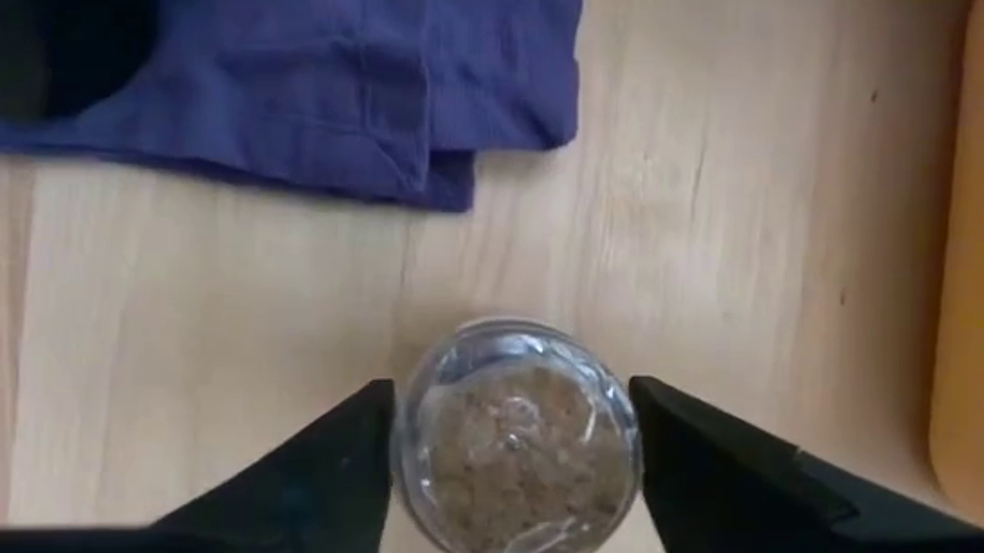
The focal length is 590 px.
Operator: Suppose a sheet of paper hides the photo's left half. Would most of the cloth at (276, 72) be hidden?
[A] yes
[B] no
Robot: [A] yes
Operator: Is the horizontal gap from the cloth at (276, 72) to the right edge bigger than half the image width?
[A] yes
[B] no
Robot: [A] yes
